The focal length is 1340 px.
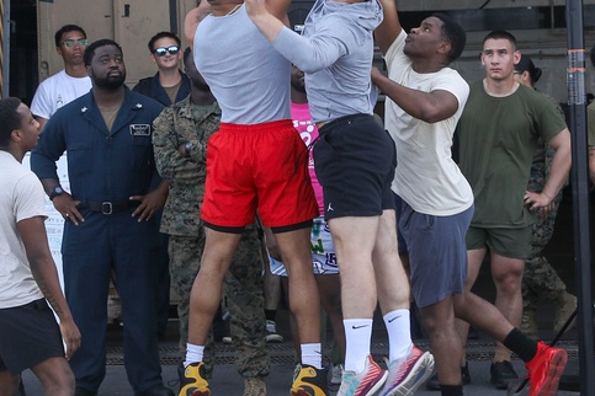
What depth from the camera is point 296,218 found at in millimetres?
5835

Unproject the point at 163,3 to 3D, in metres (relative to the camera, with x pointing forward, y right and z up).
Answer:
(11.59, -1.16, 1.68)

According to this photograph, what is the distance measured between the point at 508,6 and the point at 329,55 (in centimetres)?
1679

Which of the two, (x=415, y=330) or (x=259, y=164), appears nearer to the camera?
(x=259, y=164)

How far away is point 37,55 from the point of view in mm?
12379

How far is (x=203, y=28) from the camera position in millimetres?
5916

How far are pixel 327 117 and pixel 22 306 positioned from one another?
1.40 metres

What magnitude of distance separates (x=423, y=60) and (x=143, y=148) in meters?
1.82

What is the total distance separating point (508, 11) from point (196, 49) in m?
16.2

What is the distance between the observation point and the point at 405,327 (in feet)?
18.0

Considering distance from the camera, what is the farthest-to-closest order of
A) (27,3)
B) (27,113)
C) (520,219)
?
(27,3)
(520,219)
(27,113)

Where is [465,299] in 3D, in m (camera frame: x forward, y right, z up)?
(5.93, 0.74, -0.45)

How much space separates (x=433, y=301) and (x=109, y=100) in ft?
7.68

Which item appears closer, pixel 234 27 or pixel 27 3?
pixel 234 27

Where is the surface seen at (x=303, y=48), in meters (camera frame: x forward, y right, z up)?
(5.10, 0.02, 0.57)

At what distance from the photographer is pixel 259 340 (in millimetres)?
6894

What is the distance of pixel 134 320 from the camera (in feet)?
23.3

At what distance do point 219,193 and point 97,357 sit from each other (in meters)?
1.65

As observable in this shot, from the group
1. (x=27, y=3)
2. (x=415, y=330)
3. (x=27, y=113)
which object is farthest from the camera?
(x=27, y=3)

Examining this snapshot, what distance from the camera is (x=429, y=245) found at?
5775 millimetres

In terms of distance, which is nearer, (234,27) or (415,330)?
(234,27)

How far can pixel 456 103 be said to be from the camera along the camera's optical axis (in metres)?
5.72

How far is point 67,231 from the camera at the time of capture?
7.21m
